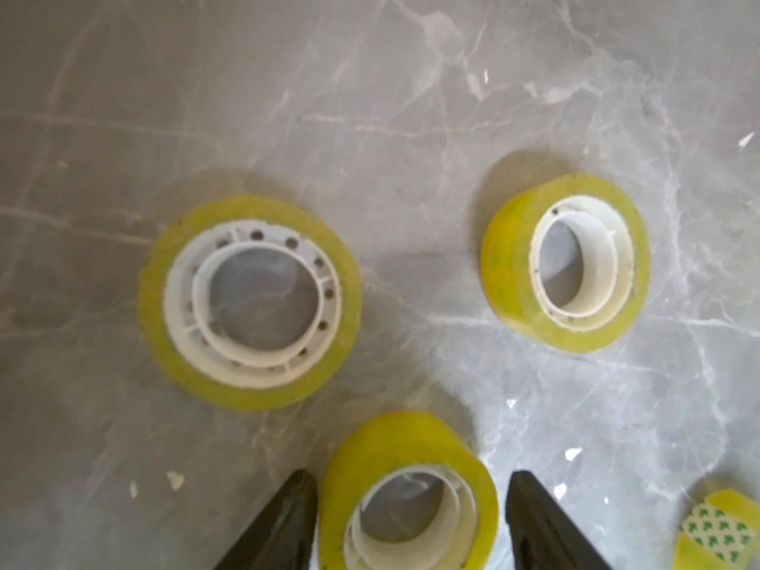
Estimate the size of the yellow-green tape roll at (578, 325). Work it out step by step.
Physical size ≈ 5.0 cm
Edge pixels: (480, 263), (649, 263)
Apparent size = 649 − 480 = 169 px
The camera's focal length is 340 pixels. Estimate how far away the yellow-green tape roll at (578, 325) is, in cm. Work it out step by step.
Depth = focal length × physical size / apparent size = 340 × 5.0 / 169 = 10.1 cm
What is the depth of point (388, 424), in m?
0.098
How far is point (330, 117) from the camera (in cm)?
9.4
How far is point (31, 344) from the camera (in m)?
0.081
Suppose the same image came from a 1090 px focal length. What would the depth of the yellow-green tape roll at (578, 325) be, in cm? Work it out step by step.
Depth = focal length × physical size / apparent size = 1090 × 5.0 / 169 = 32.2 cm
